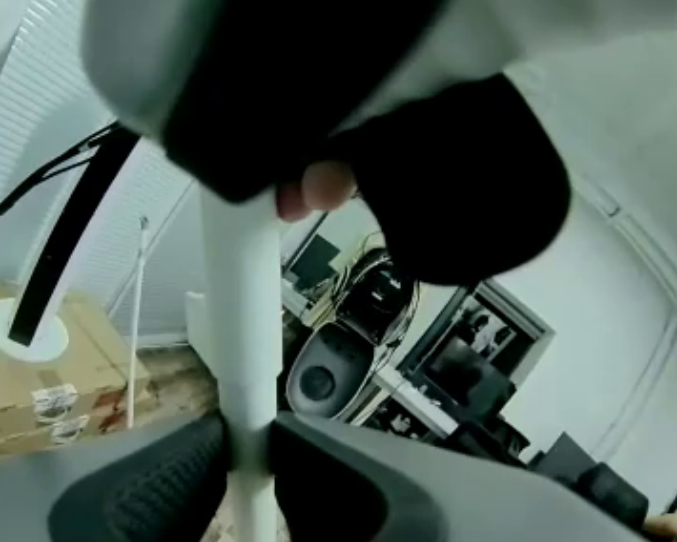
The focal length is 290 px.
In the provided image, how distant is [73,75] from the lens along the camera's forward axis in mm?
440

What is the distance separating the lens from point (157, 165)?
34.10 inches

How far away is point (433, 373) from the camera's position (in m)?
2.138

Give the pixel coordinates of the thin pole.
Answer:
(248, 411)

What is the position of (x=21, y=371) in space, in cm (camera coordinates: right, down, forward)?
(-71.8, 24.8, 38.7)

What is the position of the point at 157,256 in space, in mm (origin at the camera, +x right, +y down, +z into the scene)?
(-823, -70, 1142)

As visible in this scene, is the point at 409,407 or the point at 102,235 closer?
the point at 102,235

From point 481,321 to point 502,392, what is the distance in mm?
711

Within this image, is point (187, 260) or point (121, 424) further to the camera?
point (187, 260)

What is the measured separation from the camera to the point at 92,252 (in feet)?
2.607

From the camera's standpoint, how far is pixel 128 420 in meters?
0.661

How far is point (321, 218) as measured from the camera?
105.37 inches

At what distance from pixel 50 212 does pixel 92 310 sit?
40.0 cm

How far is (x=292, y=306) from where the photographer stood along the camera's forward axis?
72.00 inches

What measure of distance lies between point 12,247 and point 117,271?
0.468 metres

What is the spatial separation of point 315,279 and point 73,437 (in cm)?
191.1

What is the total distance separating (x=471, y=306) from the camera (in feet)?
8.537

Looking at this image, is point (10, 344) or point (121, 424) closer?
point (10, 344)
